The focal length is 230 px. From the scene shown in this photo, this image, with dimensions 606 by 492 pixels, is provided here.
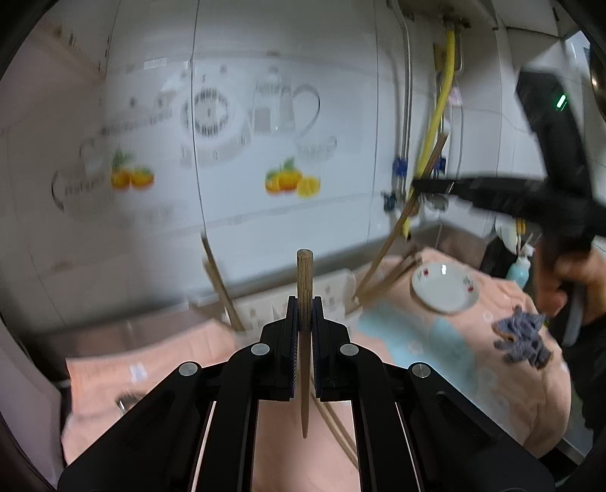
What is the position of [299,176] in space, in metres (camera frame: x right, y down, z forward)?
(-0.010, -0.109, 0.364)

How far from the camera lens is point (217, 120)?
0.264m

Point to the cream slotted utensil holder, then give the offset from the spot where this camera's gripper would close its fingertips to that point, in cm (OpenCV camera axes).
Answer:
(261,309), offset (-6.1, 5.6, 18.8)

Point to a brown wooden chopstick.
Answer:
[304, 280]

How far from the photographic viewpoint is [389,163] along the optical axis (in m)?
0.452

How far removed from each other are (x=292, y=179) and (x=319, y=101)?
0.137 meters

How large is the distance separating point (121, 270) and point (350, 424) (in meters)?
0.409

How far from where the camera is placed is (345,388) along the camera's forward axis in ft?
0.216

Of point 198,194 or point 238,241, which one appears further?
point 238,241

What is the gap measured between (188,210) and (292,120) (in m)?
0.203

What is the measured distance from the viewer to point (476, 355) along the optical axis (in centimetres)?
33.1

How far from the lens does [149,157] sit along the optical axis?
23.8 cm

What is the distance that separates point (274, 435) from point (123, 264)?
1.084ft

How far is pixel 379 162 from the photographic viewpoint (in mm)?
437

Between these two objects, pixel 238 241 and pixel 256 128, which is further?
pixel 238 241

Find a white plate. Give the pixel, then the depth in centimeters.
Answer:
[445,290], 50.5 centimeters

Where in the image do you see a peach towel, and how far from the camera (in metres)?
(436, 356), 0.354 metres

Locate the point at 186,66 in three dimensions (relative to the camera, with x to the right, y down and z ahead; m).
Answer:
(-0.154, -0.230, 0.206)

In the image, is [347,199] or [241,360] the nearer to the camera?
[241,360]

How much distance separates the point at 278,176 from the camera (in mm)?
347

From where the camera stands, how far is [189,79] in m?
0.218
